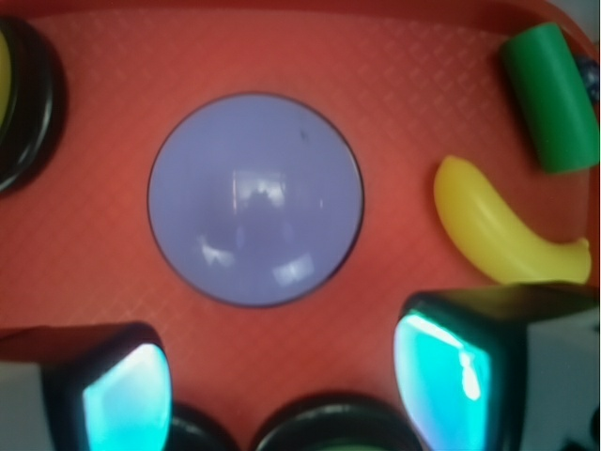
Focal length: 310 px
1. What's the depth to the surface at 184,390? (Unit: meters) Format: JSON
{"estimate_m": 0.156}
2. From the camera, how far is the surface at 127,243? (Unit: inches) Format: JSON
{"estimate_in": 5.9}
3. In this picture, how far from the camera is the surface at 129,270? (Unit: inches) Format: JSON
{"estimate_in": 6.0}
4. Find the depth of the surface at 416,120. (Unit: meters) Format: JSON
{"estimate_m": 0.150}
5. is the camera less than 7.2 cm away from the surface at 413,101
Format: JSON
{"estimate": false}
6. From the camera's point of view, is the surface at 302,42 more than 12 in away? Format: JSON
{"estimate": false}
